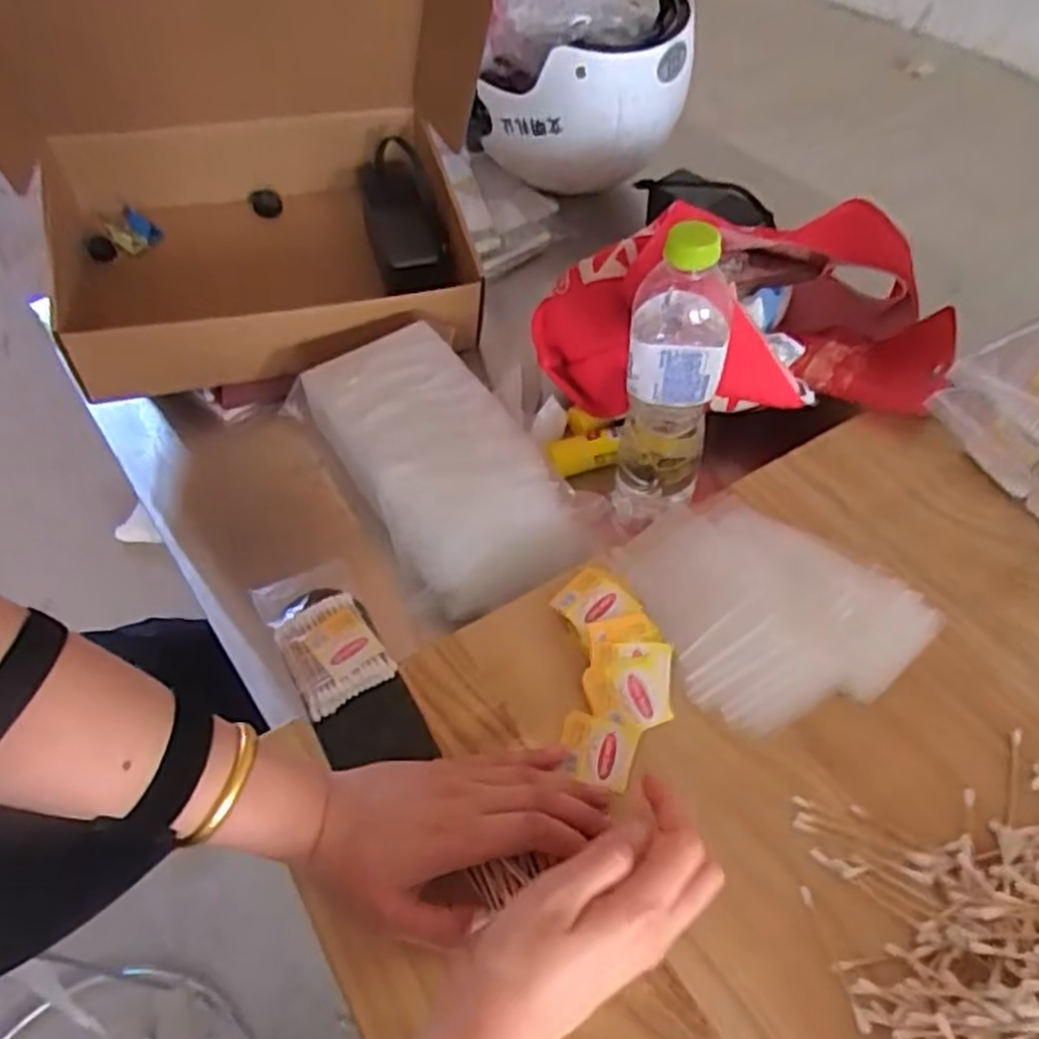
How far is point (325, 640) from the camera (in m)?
0.510
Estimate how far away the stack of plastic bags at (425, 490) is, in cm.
61.1
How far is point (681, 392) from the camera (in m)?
0.525
